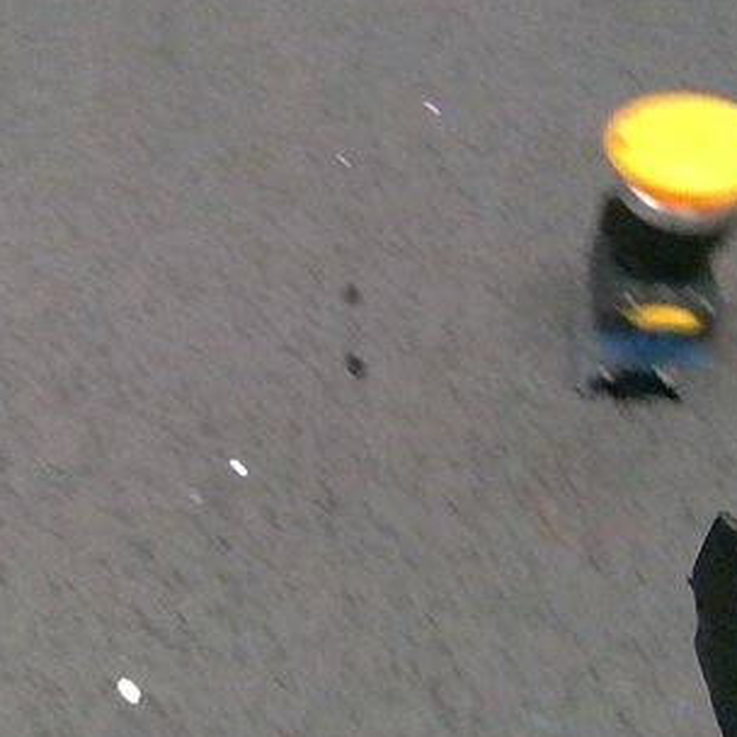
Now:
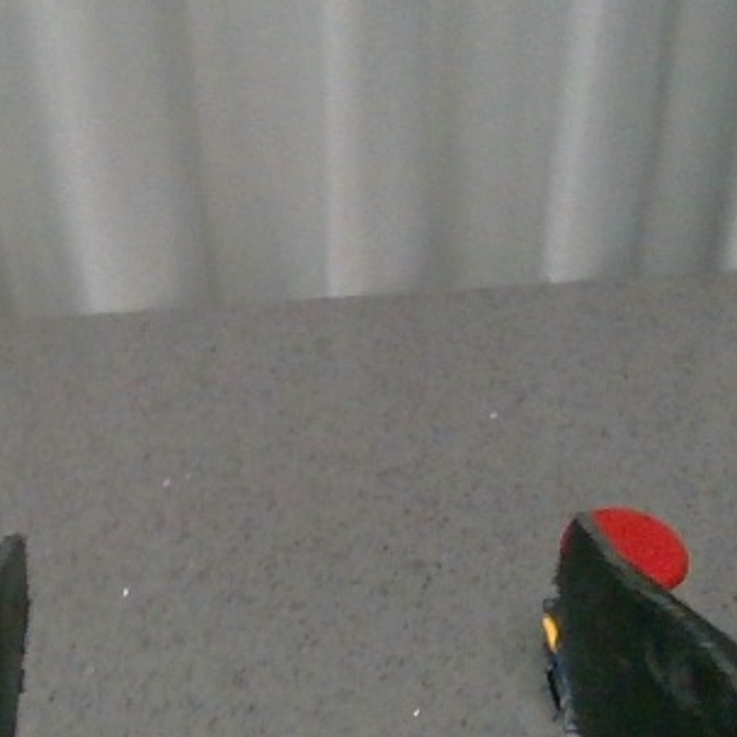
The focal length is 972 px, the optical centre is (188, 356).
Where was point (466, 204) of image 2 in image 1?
out of view
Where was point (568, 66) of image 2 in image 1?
out of view
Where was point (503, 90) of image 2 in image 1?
out of view
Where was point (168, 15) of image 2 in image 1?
out of view
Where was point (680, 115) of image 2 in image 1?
out of view
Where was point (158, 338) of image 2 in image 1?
out of view
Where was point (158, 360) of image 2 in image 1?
out of view
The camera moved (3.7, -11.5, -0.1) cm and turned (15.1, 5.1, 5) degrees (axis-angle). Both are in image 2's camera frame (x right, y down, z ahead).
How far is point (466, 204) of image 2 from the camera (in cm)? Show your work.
Match in image 1: out of view, so can't triangulate
Depth ≈ 62.2 cm
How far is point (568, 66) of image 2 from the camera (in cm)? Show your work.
Match in image 1: out of view, so can't triangulate
Depth ≈ 56.8 cm
